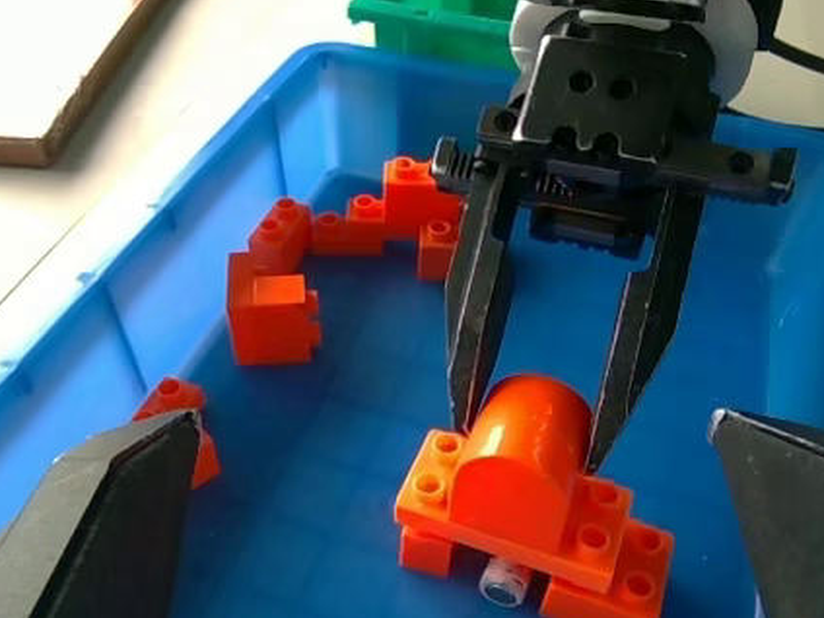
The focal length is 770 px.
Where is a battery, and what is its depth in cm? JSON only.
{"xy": [506, 583], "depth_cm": 21.3}
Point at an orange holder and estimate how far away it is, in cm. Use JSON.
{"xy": [531, 442], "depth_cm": 18.2}
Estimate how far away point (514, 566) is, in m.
0.214
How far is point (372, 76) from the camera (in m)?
0.326
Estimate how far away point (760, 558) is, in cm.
8.9
